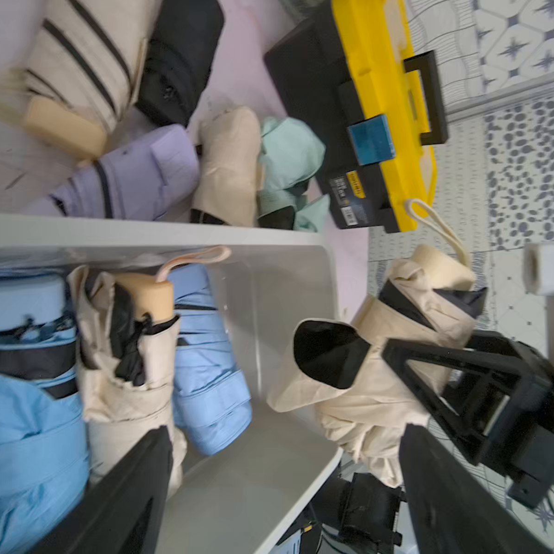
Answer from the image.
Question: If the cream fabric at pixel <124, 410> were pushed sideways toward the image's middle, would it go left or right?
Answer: right

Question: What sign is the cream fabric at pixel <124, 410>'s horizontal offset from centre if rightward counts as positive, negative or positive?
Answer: negative

